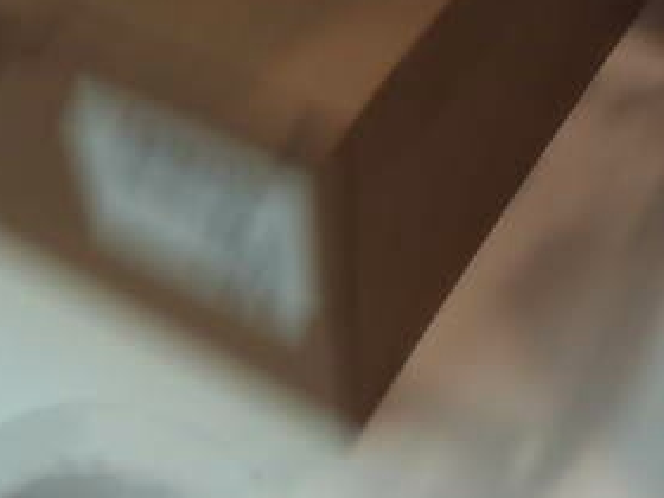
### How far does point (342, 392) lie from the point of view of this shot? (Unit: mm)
228 millimeters.

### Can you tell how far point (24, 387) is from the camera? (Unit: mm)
252 millimeters.

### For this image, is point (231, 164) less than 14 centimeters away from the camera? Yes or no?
No.

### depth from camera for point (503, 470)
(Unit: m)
0.237 meters.

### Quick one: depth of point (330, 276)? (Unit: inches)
7.8 inches.

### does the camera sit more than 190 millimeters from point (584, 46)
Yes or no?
Yes.

